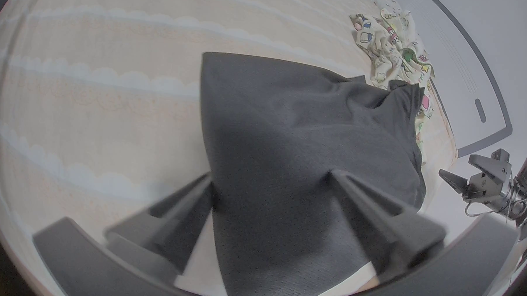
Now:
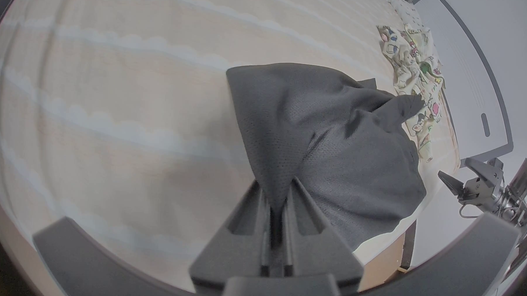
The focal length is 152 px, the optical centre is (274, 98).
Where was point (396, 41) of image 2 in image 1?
[370, 28]
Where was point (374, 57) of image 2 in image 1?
[343, 48]
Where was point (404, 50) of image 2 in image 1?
[380, 37]
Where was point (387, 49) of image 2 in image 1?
[361, 38]
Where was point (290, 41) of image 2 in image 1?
[208, 38]
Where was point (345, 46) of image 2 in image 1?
[298, 37]
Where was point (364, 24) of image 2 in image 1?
[331, 14]
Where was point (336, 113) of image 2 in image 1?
[263, 128]
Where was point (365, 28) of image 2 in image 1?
[332, 17]
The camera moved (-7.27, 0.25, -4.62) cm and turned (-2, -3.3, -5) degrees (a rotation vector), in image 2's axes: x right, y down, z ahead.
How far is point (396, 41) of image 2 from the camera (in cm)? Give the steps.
Match in image 1: (370, 28)
Lens distortion: too large to triangulate
Depth ≈ 30.6 cm
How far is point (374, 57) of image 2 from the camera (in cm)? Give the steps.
Match in image 1: (343, 48)
Lens distortion: too large to triangulate
Depth ≈ 29.9 cm
